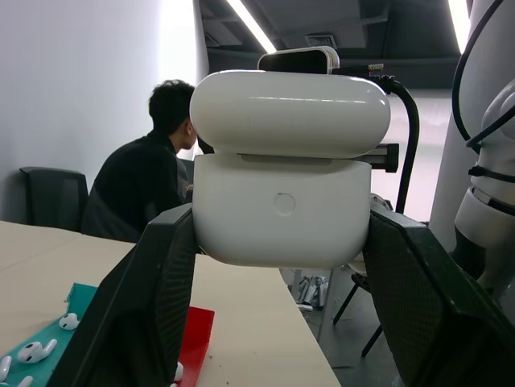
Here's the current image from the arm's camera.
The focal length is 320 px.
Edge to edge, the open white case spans 2 in.
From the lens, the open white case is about 3 in away.
